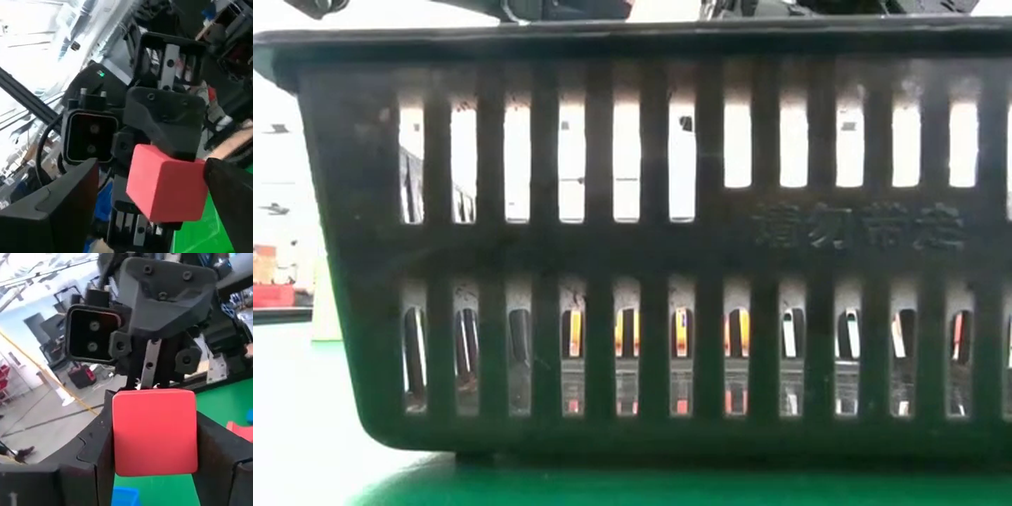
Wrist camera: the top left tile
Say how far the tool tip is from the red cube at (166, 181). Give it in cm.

1.0 cm

